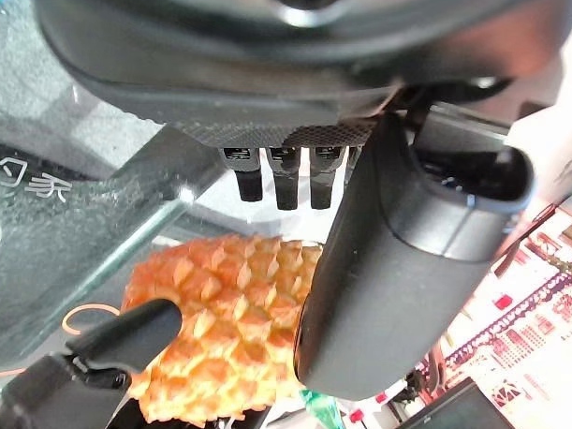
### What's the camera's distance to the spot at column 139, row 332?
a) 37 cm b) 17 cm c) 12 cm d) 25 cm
c

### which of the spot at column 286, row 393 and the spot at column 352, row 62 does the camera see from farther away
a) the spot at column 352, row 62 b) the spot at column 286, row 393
b

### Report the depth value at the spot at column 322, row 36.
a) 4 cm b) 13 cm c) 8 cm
a

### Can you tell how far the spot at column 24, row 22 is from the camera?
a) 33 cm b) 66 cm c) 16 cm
c

